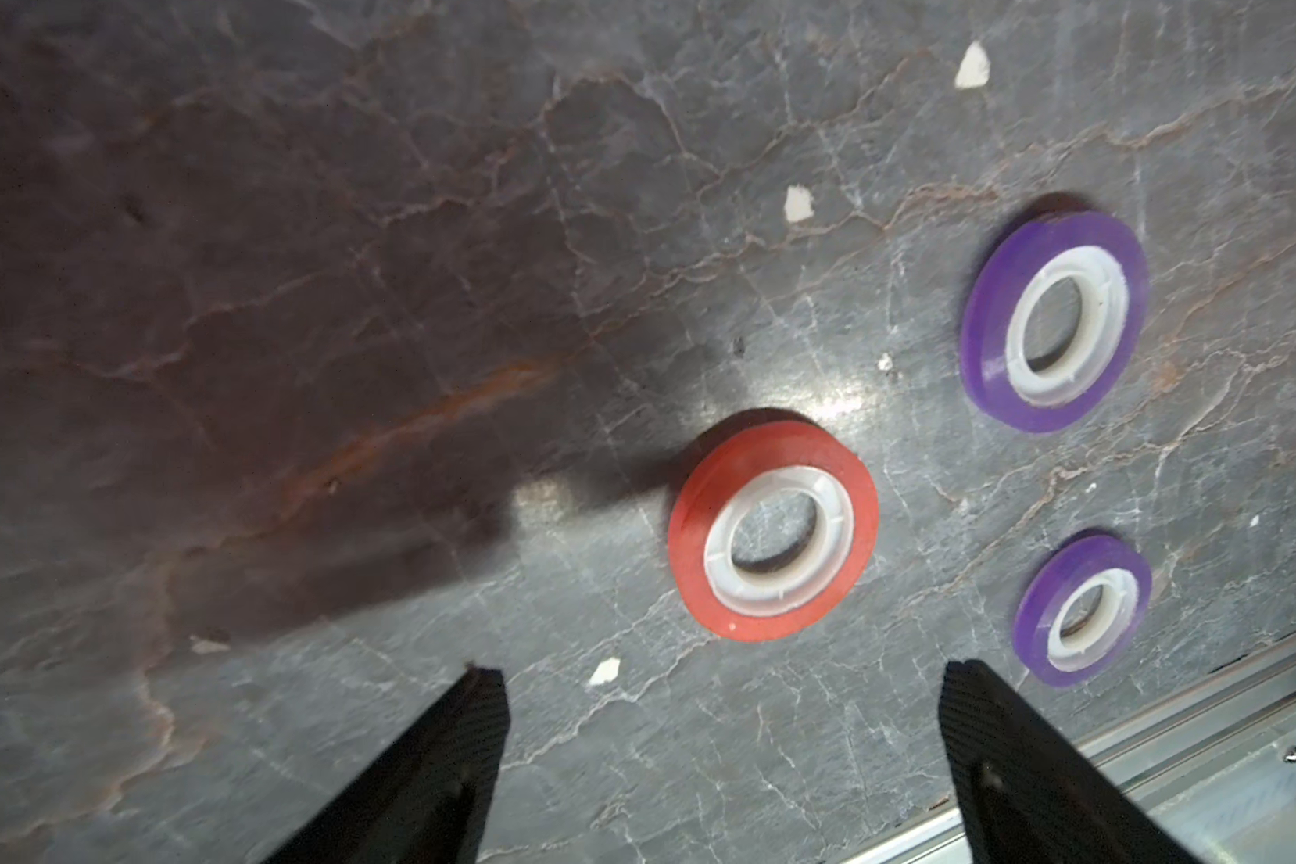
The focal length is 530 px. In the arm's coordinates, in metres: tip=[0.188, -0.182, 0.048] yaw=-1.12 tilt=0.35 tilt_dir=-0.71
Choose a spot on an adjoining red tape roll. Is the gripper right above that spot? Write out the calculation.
Adjoining red tape roll: at (785, 455)
Where the gripper would land: (682, 576)
Offset right in the picture ~ 0.027 m
Offset up in the picture ~ 0.025 m
Picture right, in the arm's axes = (cos(yaw), sin(yaw)) = (cos(-1.12), sin(-1.12)) = (0.436, -0.900)
Picture up, in the arm's axes = (-sin(yaw), cos(yaw)) = (0.900, 0.436)
Move = offset right * picture right + offset up * picture up = 0.027 * (0.436, -0.900) + 0.025 * (0.900, 0.436) = (0.034, -0.013) m
New position = tip + move = (0.188, -0.182) + (0.034, -0.013) = (0.222, -0.195) m
Distance to move = sqrt(0.034**2 + (-0.013)**2) = 0.036 m
Lined up (within 0.02 m)? 0.036 >= 0.02, so no
